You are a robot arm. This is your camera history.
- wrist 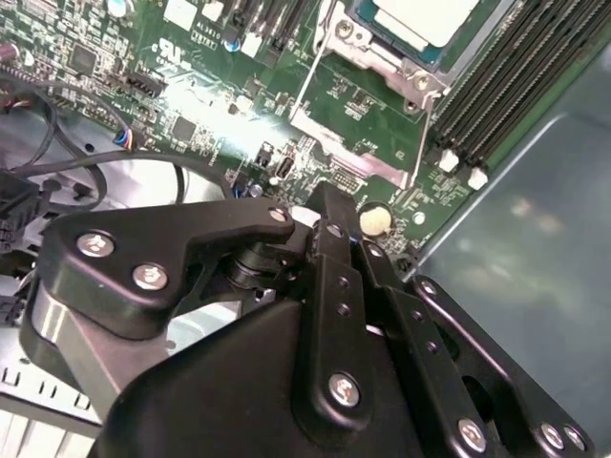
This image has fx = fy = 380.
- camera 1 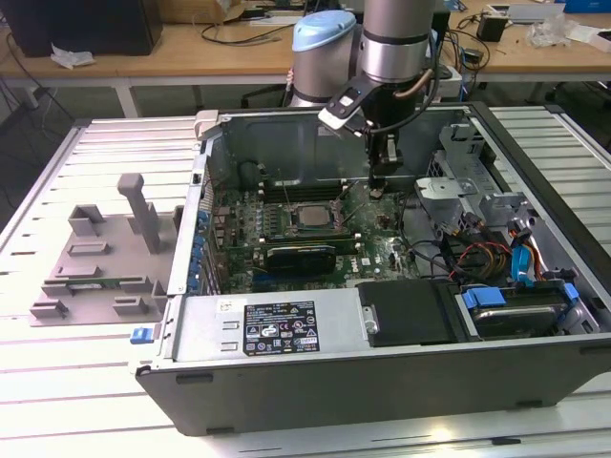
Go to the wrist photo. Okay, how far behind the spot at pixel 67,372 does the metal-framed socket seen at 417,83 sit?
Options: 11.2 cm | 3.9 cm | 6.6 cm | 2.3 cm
11.2 cm
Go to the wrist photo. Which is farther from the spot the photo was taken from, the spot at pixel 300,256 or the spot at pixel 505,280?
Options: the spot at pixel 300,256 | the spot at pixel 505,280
the spot at pixel 505,280
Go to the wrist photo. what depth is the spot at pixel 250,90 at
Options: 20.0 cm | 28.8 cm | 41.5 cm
20.0 cm
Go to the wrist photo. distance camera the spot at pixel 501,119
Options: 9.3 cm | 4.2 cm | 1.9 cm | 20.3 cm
20.3 cm
